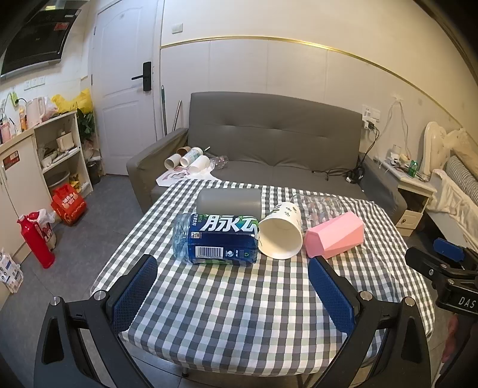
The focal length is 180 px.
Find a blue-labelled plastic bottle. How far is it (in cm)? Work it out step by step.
Position in the image: (217, 239)
Edges: (172, 237), (257, 241)
Size in pixels = √((257 - 172)² + (241 - 237)²) = 85 px
Physical size ≈ 10.7 cm
Depth = focal length · physical size / size in pixels = 180 · 10.7 / 85 = 22.7 cm
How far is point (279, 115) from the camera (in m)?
1.01
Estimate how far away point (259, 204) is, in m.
0.28
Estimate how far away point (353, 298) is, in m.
0.06
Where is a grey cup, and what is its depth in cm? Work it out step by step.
Position in the image: (228, 203)
Edges: (197, 197), (261, 204)
Size in pixels = √((261 - 197)² + (204 - 197)²) = 64 px
Physical size ≈ 10.1 cm
Depth = focal length · physical size / size in pixels = 180 · 10.1 / 64 = 28.4 cm
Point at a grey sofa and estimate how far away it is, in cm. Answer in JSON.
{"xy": [269, 140], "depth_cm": 108.0}
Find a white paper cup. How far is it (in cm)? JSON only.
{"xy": [281, 231], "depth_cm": 26.3}
